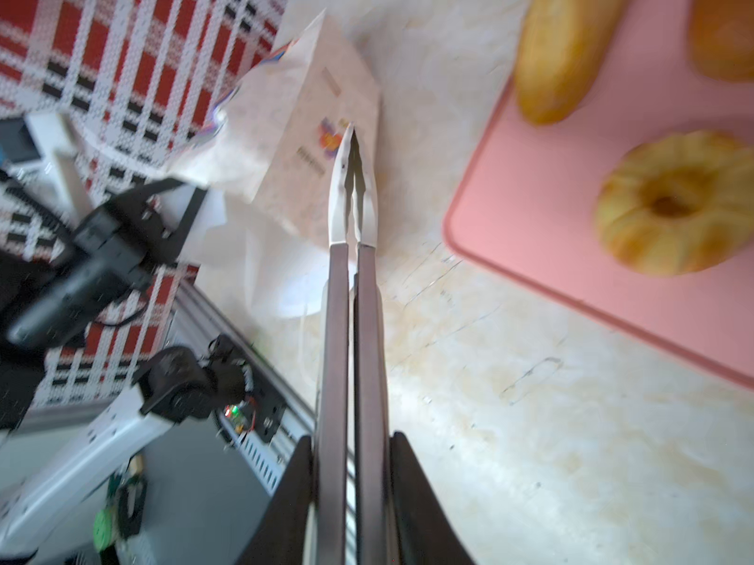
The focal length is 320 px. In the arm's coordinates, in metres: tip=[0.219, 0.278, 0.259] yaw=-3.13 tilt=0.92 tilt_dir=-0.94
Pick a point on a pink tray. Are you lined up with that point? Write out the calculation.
Pink tray: at (717, 316)
Where the gripper would land, going straight down: (512, 389)
Offset right in the picture ≈ 0.135 m
Offset up in the picture ≈ 0.051 m
Picture right, in the arm's axes = (cos(yaw), sin(yaw)) = (cos(-3.13), sin(-3.13)) = (-1.000, -0.012)
Picture up, in the arm's axes = (-sin(yaw), cos(yaw)) = (0.012, -1.000)
Move = offset right · picture right + offset up · picture up = 0.135 · (-1.000, -0.012) + 0.051 · (0.012, -1.000) = (-0.134, -0.053) m
Target = tip + move = (0.219, 0.278) + (-0.134, -0.053) = (0.085, 0.225) m
Distance to move = √((-0.134)² + (-0.053)²) = 0.144 m
Lined up (within 0.02 m)? 0.144 ≥ 0.02, so no
